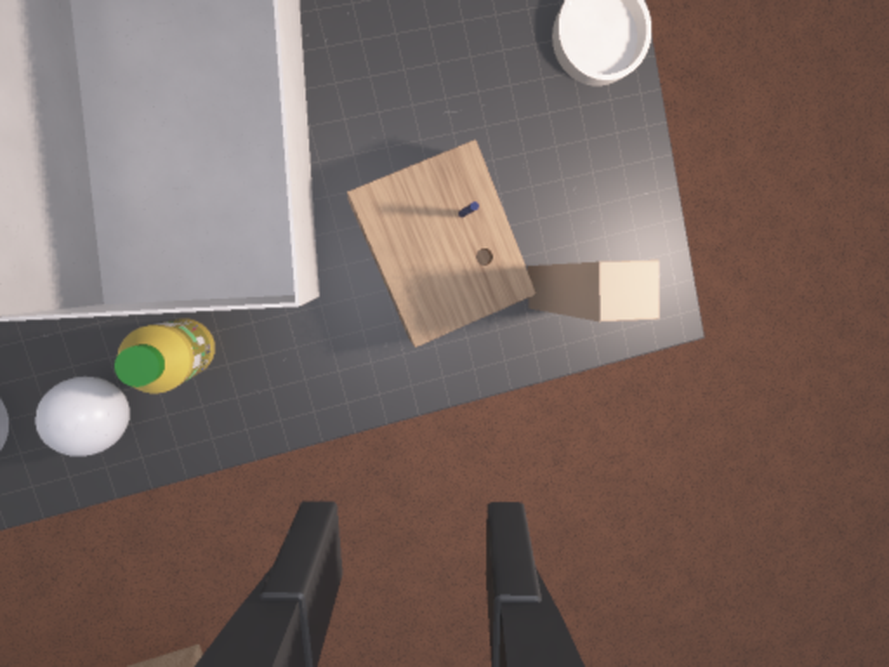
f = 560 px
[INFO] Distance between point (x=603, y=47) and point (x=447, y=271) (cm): 27
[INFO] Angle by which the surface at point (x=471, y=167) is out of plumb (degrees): 90
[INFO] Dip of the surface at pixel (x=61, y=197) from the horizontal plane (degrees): 90
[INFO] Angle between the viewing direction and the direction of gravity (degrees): 10
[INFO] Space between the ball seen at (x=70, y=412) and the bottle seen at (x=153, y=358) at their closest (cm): 3
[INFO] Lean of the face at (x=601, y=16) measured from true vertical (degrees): 90
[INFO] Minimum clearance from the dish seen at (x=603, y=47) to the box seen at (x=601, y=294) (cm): 17
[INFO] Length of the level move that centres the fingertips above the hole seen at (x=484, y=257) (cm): 12
